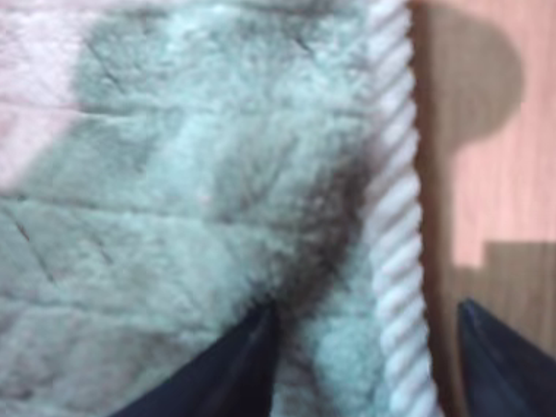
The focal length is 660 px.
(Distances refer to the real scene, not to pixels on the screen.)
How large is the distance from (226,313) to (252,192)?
0.03 m

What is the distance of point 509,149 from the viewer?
0.420 feet

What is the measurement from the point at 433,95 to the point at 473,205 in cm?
2.4

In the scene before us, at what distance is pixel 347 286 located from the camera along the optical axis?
0.431ft

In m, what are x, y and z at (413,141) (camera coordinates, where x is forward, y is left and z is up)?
(0.129, -0.027, 0.013)

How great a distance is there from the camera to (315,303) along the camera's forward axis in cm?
13.3

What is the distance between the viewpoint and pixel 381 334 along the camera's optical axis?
0.421 feet

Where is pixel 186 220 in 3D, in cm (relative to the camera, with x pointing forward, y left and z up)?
(13.9, 1.9, -0.2)

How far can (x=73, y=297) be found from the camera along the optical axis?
14.8 centimetres

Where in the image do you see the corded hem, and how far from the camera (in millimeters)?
(395,189), 128 millimeters

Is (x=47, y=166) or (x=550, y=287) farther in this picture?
(x=47, y=166)

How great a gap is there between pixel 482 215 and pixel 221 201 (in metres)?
0.05

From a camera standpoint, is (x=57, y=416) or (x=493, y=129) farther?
(x=57, y=416)

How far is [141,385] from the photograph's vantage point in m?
0.14

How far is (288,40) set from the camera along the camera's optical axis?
13.0 cm

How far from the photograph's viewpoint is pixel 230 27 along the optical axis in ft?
0.44
